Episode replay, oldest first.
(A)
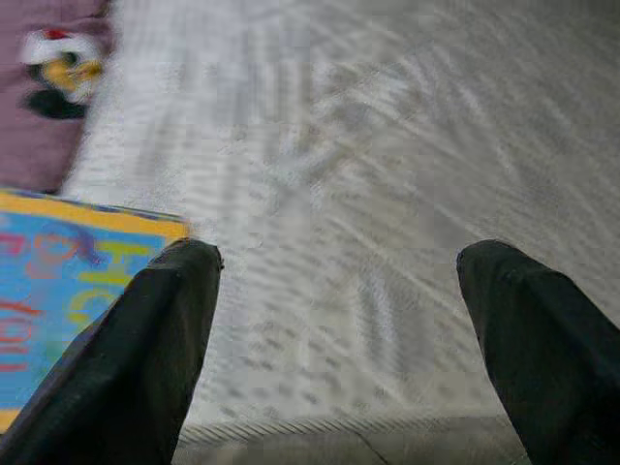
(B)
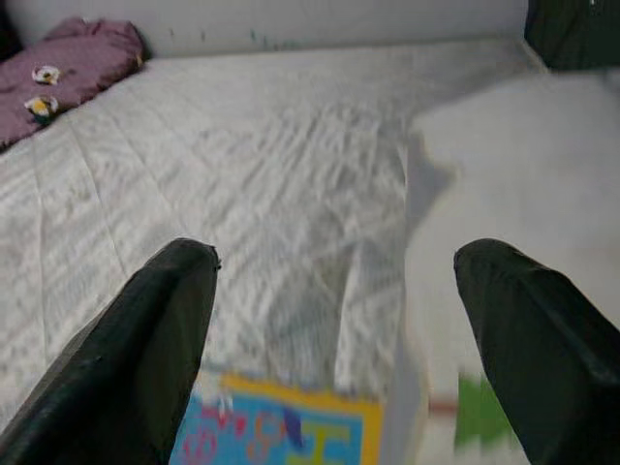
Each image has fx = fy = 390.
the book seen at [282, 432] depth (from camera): 34 centimetres
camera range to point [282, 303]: 45 centimetres
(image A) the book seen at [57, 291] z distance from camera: 29 centimetres
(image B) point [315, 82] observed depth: 104 centimetres
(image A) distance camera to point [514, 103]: 61 centimetres
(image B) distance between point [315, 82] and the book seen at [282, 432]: 90 centimetres
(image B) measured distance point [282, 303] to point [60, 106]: 102 centimetres
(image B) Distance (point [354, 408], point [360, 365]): 4 centimetres
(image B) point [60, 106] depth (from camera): 110 centimetres
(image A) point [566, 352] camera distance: 6 centimetres
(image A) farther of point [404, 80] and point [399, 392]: Point [404, 80]
